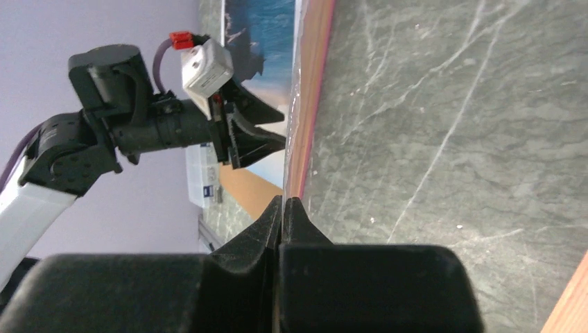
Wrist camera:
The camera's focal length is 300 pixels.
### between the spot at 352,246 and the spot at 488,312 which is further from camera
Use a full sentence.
Of the spot at 352,246 and the spot at 488,312, the more distant from the viewpoint is the spot at 488,312.

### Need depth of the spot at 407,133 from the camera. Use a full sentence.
The z-distance from the camera to the spot at 407,133 is 292 millimeters.

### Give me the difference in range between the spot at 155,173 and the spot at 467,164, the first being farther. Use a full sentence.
The range offset of the spot at 155,173 beyond the spot at 467,164 is 557 millimeters.

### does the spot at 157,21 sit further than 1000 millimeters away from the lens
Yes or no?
No

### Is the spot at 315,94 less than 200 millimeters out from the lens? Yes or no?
No

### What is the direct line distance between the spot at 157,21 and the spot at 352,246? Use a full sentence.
Measured in 3D, the distance from the spot at 157,21 to the spot at 352,246 is 868 millimeters.

